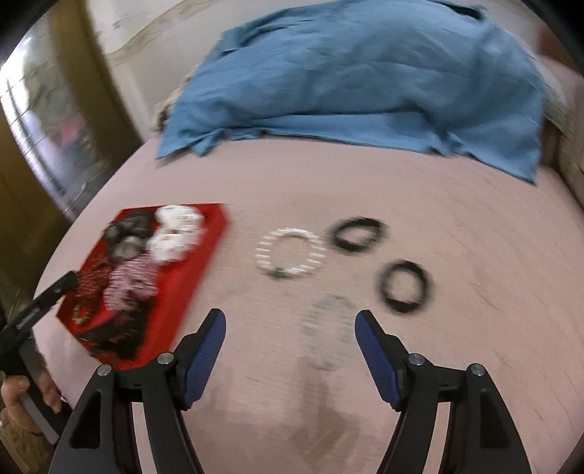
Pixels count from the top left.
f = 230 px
[INFO] foreground pick, the spot at pixel (425,322) vs the spot at pixel (218,298): The spot at pixel (425,322)
[INFO] lens-to-spot at pixel (355,63) distance: 33.5 centimetres
[INFO] depth of the spot at pixel (188,107): 51.6 centimetres
